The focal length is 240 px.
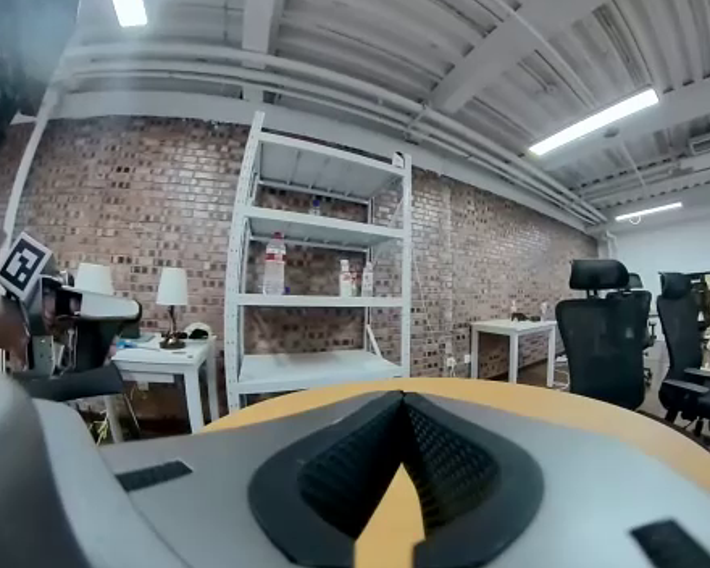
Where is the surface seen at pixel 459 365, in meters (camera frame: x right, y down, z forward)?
(0.995, 0.821, 2.191)

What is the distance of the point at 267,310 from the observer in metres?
1.727

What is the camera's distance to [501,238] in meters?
2.444

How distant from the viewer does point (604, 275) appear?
794 millimetres

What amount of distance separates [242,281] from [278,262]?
0.505m

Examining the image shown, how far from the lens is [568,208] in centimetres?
276.5

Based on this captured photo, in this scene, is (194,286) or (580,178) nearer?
(194,286)

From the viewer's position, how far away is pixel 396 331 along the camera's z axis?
201.7 centimetres

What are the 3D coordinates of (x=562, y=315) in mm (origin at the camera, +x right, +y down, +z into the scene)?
(932, 158, 858)

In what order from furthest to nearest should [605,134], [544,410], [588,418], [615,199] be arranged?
1. [615,199]
2. [605,134]
3. [544,410]
4. [588,418]

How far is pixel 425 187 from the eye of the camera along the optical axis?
2.161 m

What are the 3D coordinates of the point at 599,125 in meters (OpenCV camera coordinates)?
(1.706, -1.181, 1.002)

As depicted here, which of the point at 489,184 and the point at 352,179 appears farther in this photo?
the point at 489,184

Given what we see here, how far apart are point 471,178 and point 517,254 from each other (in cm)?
109.6

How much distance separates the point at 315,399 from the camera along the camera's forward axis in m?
0.677

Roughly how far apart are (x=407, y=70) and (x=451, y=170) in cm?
107.0

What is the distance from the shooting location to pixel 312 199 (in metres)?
1.834

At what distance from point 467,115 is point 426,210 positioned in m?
1.091

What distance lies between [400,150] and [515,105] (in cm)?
124.3

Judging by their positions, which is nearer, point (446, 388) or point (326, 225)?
point (446, 388)

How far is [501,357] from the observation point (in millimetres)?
2348

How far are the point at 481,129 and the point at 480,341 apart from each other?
2.290 metres

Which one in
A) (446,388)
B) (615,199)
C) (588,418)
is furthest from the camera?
(615,199)
